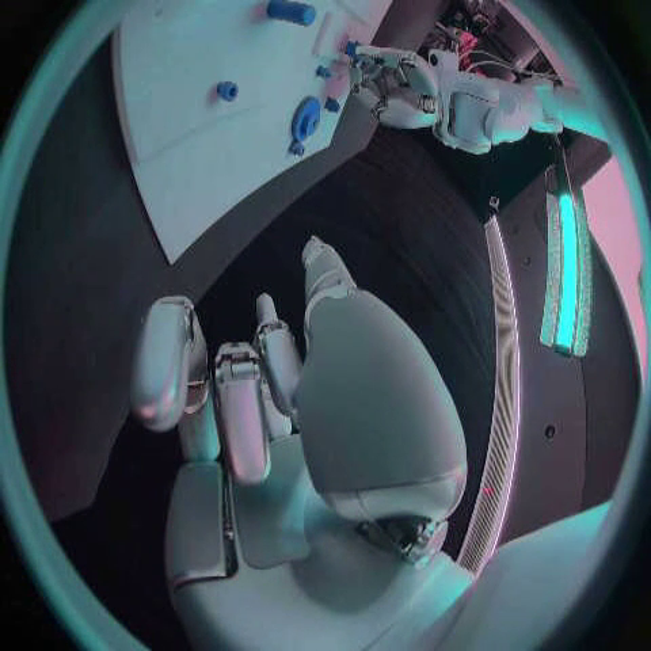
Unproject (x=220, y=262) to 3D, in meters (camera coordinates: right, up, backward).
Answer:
(-0.171, 0.086, -0.281)

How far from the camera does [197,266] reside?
229 mm

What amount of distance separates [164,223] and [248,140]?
0.121 m

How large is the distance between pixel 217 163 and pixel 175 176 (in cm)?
5.2

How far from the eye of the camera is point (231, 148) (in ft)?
0.496

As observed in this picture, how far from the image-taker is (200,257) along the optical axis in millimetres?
224

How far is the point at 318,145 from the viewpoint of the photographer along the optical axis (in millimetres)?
318

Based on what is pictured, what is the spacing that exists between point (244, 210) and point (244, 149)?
0.321ft

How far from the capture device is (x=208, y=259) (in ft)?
0.805

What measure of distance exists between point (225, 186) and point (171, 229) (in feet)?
0.261

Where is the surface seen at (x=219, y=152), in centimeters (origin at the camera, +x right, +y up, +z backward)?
(-10.5, 14.3, -14.1)

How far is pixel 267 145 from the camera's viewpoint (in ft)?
0.655

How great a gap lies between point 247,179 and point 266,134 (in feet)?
0.184

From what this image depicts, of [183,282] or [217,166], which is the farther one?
[183,282]

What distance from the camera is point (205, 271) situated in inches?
10.08

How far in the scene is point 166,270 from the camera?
173mm

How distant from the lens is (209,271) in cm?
26.6

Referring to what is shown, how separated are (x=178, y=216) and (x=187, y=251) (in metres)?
0.057

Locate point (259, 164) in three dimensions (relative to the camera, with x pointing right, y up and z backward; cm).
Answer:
(-8.6, 18.1, -21.4)
